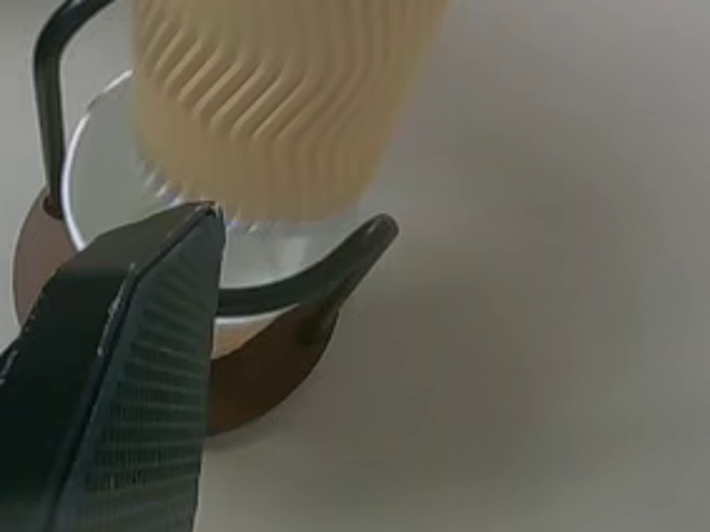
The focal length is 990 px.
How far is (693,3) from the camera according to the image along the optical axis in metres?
0.42

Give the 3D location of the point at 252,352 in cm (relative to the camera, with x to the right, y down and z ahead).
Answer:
(-3.2, 2.7, 32.2)

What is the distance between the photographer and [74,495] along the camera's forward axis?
0.06 meters

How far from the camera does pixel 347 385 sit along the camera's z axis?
13.14 inches

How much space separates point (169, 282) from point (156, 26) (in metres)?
0.11

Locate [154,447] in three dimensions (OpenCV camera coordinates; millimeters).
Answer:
(-16, 14, 80)

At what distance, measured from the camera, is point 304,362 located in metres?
0.33

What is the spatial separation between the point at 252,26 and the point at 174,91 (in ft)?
0.09

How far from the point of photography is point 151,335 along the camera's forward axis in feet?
0.26

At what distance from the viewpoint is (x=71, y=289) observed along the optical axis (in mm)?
78

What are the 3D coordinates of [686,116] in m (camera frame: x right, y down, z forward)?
(0.138, -0.062, 0.403)

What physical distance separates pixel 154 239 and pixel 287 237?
0.13m

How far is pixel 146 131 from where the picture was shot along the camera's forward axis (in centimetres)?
21.1

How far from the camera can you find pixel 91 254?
85mm

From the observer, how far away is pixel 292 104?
0.19m

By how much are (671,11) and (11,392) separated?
1.319ft
